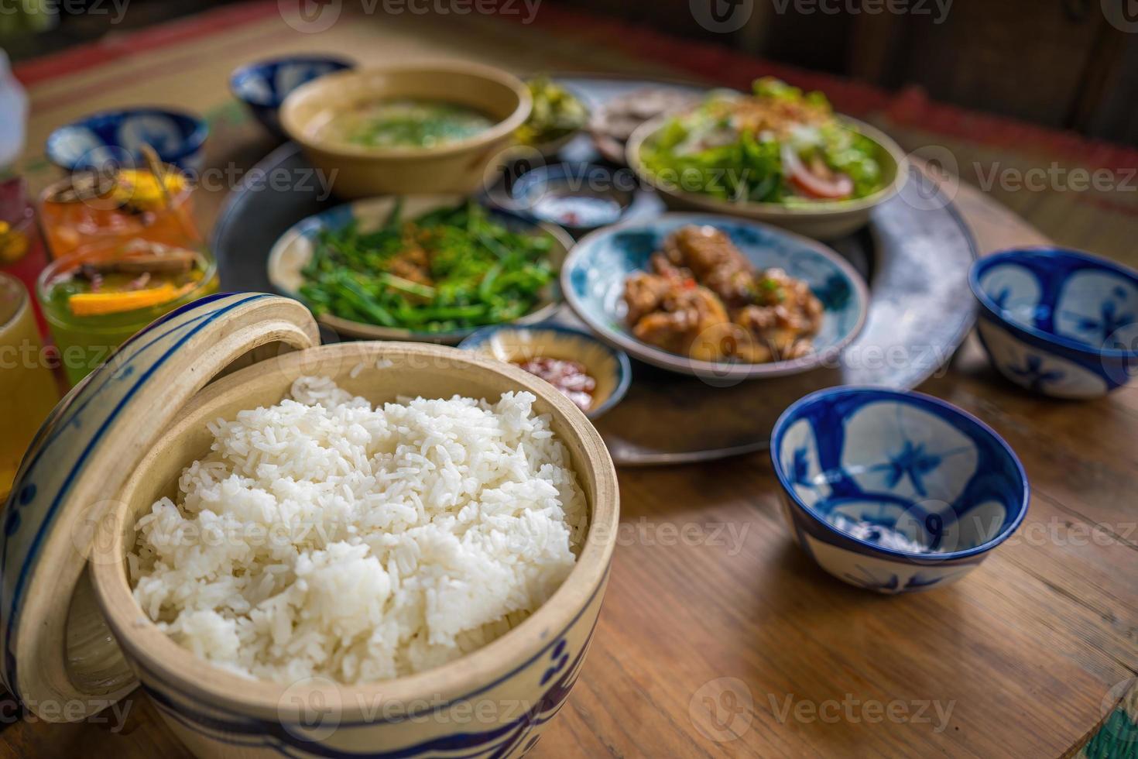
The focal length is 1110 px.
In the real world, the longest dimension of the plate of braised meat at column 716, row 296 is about 190mm.
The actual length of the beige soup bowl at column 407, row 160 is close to 179mm.
